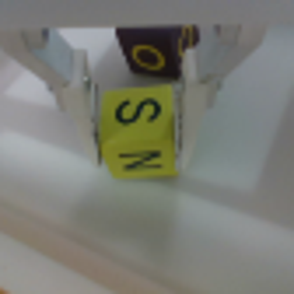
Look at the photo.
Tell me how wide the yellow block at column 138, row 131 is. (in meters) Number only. 0.03
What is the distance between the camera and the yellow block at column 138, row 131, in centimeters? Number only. 16
